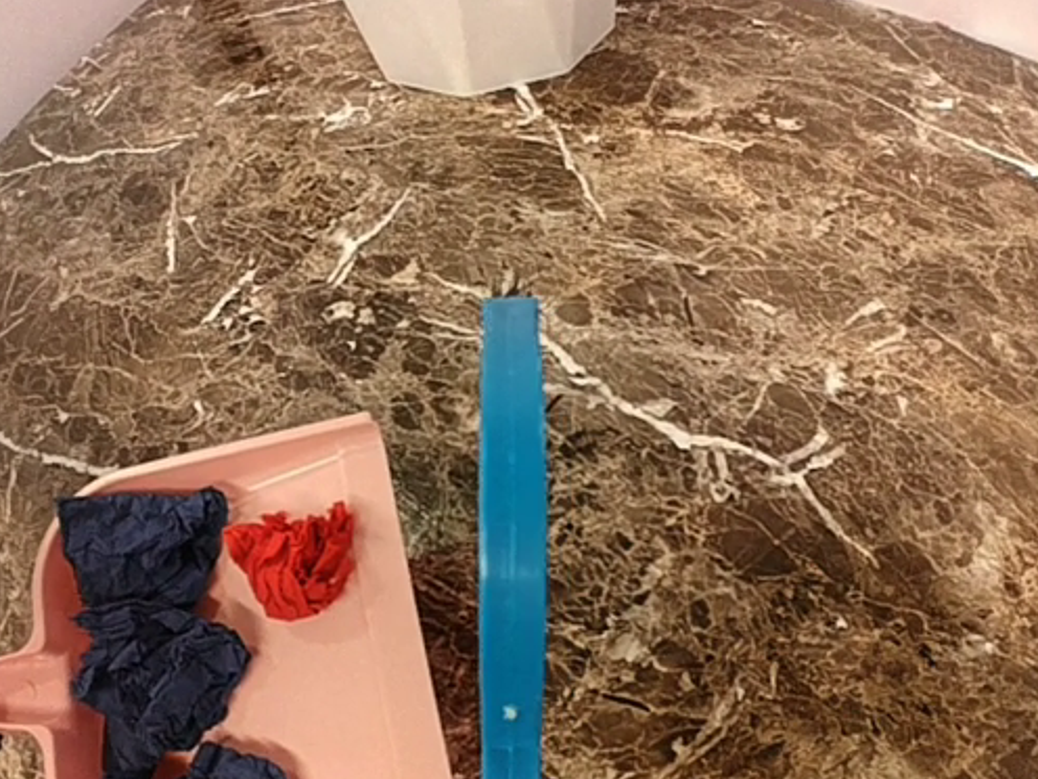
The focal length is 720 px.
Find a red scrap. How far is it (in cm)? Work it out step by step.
Position in the image: (296, 562)
Endpoints: (285, 515), (310, 615)
Apparent span = √((310 - 285)² + (615 - 515)²) = 103 px
Actual span ≈ 3.2 cm
Depth = focal length × actual span / apparent span = 720 × 3.2 / 103 = 22.4 cm
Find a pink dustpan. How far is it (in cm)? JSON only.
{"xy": [331, 700], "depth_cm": 20.7}
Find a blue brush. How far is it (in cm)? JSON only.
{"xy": [513, 478], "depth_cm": 8.2}
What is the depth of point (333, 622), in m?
0.216
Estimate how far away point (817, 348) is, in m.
0.280
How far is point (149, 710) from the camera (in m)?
0.194
